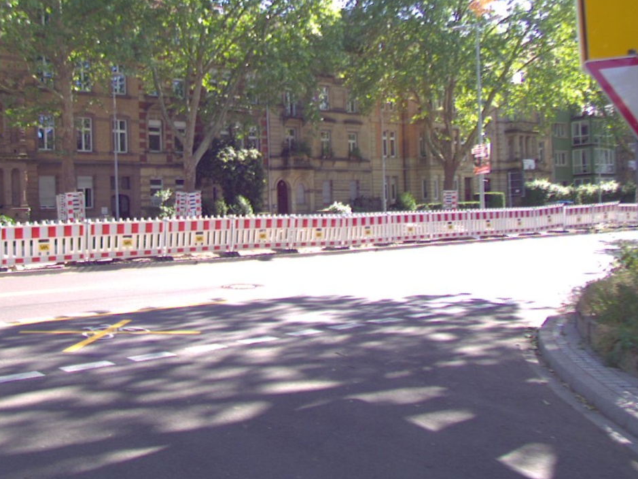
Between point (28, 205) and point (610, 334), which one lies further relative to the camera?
point (28, 205)

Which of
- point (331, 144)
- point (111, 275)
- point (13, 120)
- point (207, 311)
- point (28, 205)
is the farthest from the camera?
point (331, 144)

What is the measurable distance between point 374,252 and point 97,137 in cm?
2499

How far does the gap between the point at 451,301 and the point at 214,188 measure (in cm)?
3579

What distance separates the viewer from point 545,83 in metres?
46.8

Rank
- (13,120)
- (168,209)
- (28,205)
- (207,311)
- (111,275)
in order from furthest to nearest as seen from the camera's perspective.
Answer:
(168,209)
(28,205)
(13,120)
(111,275)
(207,311)

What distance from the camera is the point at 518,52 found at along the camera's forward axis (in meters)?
46.0

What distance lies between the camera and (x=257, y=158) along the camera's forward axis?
46799 millimetres

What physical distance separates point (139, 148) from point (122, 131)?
5.05 feet

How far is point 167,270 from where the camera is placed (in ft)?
54.6

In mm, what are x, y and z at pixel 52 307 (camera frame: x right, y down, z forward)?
(-4145, 1055, 10133)

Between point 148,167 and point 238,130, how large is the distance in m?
6.49

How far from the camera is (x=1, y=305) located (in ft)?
33.4

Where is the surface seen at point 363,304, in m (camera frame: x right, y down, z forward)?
(0.64, 0.94, 10.67)

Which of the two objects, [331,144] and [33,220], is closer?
[33,220]

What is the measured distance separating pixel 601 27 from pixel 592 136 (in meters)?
76.8

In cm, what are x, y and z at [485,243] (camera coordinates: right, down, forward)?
(595, 8, 2672)

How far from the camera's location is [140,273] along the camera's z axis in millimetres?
15720

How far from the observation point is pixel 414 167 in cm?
6186

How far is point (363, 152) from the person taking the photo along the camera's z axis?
191ft

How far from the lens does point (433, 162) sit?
202 feet

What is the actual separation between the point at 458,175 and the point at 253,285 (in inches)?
2077

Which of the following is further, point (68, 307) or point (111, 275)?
point (111, 275)
